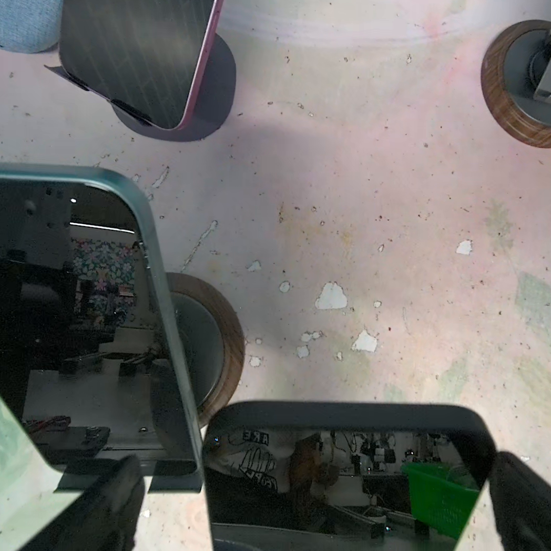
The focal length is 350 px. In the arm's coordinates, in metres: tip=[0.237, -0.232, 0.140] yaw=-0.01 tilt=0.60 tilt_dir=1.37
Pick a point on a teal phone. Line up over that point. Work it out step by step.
Teal phone: pixel (31, 313)
Spot straight below the gripper: (282, 377)
Offset right in the image ≈ -0.086 m
Offset up in the image ≈ 0.039 m
Image right, in the arm's axes = (cos(yaw), sin(yaw)) = (cos(-0.01), sin(-0.01)) = (1.000, -0.010)
Image up, in the arm's axes = (-sin(yaw), cos(yaw)) = (0.010, 1.000)
Move = offset right × image right + offset up × image up = -0.086 × (1.000, -0.010) + 0.039 × (0.010, 1.000) = (-0.086, 0.040) m
New position = tip + move = (0.237, -0.232) + (-0.086, 0.040) = (0.151, -0.192) m
Distance to move = √((-0.086)² + 0.040²) = 0.095 m
Lined up to begin with (within 0.02 m)? 0.095 ≥ 0.02, so no
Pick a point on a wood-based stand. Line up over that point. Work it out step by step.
Wood-based stand: pixel (218, 341)
Spot straight below the gripper: (282, 377)
Offset right in the image ≈ -0.039 m
Offset up in the image ≈ 0.023 m
Image right, in the arm's axes = (cos(yaw), sin(yaw)) = (cos(-0.01), sin(-0.01)) = (1.000, -0.010)
Image up, in the arm's axes = (-sin(yaw), cos(yaw)) = (0.010, 1.000)
Move = offset right × image right + offset up × image up = -0.039 × (1.000, -0.010) + 0.023 × (0.010, 1.000) = (-0.039, 0.023) m
New position = tip + move = (0.237, -0.232) + (-0.039, 0.023) = (0.198, -0.209) m
Distance to move = √((-0.039)² + 0.023²) = 0.045 m
Lined up to begin with (within 0.02 m)? 0.045 ≥ 0.02, so no
